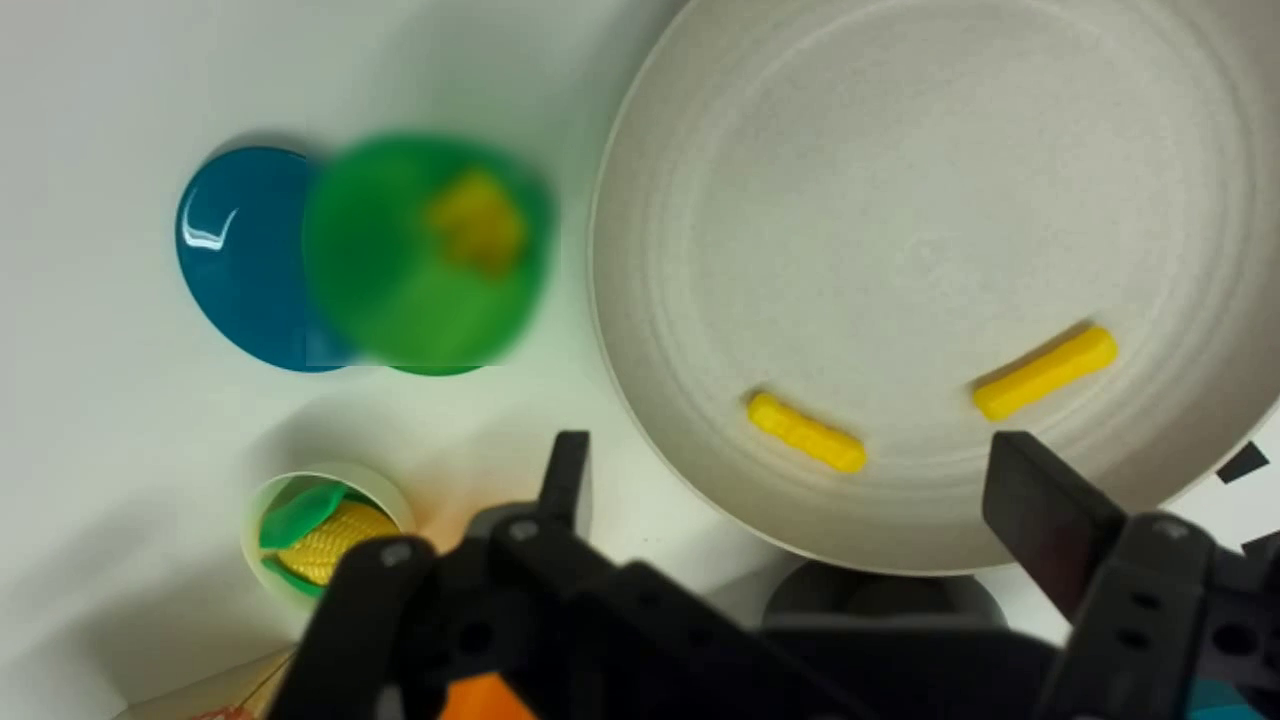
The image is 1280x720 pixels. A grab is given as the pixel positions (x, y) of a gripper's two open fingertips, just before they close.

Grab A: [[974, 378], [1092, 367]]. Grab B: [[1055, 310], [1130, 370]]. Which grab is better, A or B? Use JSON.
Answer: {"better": "B", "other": "too_narrow"}

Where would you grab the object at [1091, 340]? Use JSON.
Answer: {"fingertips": [[1020, 337], [1057, 403]]}

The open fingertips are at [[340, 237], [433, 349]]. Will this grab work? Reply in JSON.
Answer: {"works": false, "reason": "too_narrow"}

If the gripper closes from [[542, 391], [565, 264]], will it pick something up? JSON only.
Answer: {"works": false, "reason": "finger_hits_object"}

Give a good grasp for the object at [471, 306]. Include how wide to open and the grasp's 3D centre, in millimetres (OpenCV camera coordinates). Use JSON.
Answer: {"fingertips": [[398, 121], [536, 326]], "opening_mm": 90, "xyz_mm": [-65, -51, 277]}

